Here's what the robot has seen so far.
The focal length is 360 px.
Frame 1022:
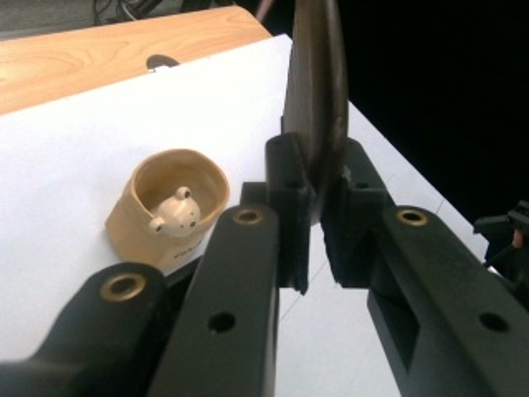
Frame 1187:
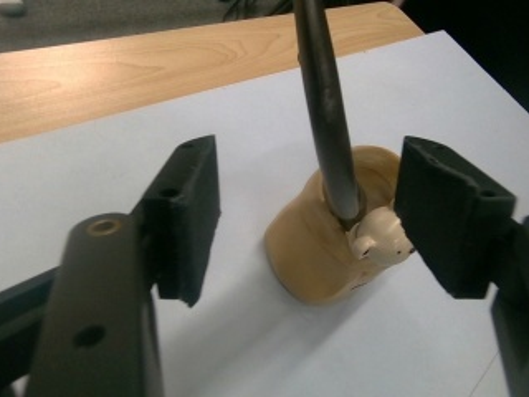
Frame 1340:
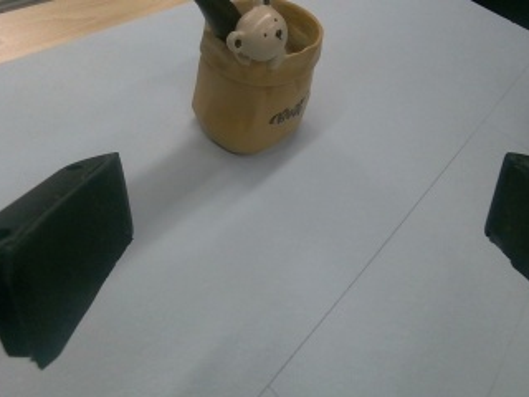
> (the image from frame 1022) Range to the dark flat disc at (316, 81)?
83mm.
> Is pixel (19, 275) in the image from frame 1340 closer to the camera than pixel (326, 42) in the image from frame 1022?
Yes.
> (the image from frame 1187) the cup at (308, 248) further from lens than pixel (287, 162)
No.
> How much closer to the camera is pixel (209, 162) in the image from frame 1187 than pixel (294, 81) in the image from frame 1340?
122mm.
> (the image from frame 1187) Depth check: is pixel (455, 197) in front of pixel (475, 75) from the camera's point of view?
Yes.
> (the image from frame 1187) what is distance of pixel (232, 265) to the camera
232mm.
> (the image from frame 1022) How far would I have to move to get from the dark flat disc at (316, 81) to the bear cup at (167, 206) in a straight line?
175mm.
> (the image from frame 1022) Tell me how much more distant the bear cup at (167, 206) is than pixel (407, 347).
167mm.
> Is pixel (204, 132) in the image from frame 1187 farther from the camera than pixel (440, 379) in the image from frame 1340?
Yes.
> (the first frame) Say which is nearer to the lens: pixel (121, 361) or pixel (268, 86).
Pixel (121, 361).
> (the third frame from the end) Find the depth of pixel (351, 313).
382mm.
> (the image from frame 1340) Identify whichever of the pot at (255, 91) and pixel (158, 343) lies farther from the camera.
The pot at (255, 91).
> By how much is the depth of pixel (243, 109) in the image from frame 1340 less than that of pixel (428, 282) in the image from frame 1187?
45mm.
